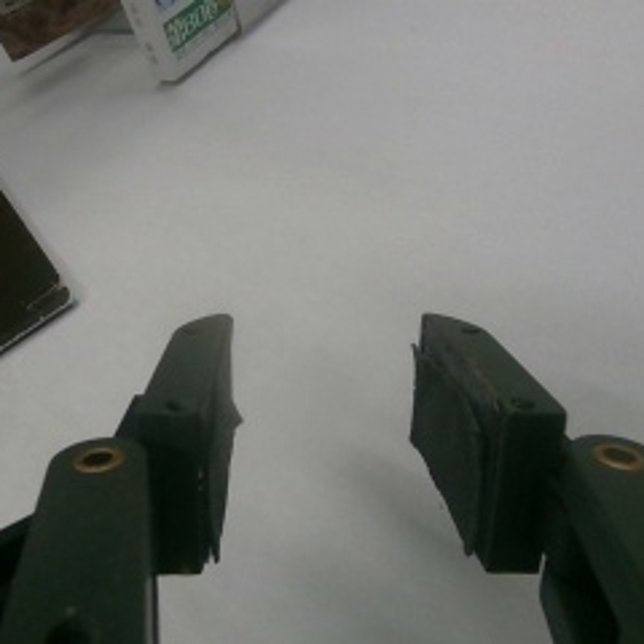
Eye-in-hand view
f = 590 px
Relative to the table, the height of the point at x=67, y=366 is 0mm.
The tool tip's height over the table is 37mm.
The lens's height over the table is 125mm.
